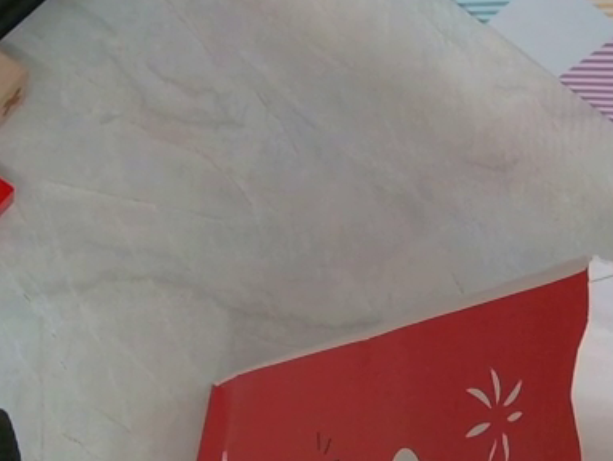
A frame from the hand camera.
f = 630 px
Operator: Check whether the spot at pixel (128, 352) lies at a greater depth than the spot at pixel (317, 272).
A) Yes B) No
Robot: B)
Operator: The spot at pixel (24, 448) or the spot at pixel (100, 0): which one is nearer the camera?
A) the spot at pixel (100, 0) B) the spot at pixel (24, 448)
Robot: B)
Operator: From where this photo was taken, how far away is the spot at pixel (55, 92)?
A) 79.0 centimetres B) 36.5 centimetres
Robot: B)
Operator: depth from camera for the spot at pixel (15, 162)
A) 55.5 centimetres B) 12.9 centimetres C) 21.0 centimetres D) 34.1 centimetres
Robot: D)
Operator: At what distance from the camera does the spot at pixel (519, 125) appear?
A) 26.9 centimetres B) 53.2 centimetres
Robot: B)
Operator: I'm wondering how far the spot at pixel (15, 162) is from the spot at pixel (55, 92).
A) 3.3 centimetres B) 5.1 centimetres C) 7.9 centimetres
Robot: B)
